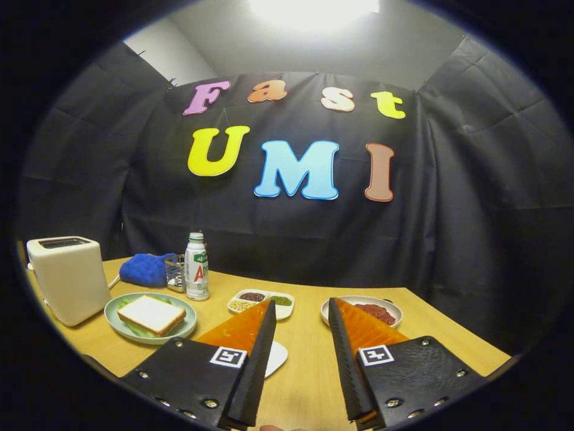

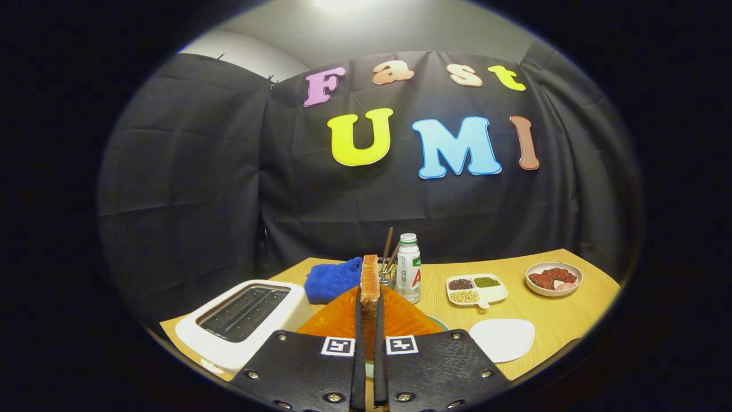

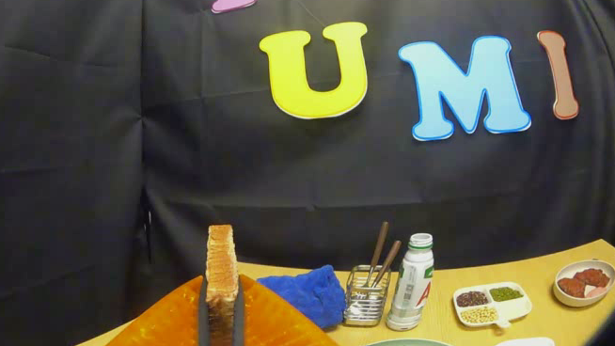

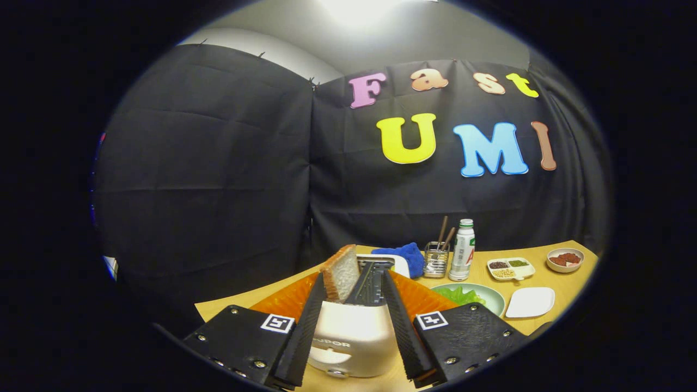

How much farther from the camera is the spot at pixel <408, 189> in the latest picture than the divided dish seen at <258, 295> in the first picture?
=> 307 mm
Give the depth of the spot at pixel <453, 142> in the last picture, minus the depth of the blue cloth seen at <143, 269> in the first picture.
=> 243 mm
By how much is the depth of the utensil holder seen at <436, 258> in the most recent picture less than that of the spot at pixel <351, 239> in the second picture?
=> 341 mm
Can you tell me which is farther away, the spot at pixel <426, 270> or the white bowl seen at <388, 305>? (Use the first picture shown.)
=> the spot at pixel <426, 270>
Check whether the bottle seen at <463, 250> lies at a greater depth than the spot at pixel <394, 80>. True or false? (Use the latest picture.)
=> false
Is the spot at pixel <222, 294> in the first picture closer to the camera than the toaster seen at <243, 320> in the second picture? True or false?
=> false
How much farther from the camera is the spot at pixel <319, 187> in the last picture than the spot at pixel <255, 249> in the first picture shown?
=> 258 mm
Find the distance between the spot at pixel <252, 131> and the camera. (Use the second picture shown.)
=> 805 mm
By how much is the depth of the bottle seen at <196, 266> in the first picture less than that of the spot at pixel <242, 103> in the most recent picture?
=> 185 mm
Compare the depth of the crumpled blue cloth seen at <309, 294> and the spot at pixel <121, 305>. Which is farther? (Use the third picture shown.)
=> the spot at pixel <121, 305>
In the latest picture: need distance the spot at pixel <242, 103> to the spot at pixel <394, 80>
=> 876 mm
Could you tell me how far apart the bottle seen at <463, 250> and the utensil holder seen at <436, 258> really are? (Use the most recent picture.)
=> 98 mm
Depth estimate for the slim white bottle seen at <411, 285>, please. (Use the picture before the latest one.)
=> 445 mm
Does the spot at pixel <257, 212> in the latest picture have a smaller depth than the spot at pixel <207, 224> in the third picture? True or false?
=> true
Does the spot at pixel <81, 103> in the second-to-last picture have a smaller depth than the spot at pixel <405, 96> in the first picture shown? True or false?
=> true
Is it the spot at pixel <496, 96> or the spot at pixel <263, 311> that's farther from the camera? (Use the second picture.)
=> the spot at pixel <496, 96>
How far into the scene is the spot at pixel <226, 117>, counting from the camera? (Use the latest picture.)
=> 569 mm
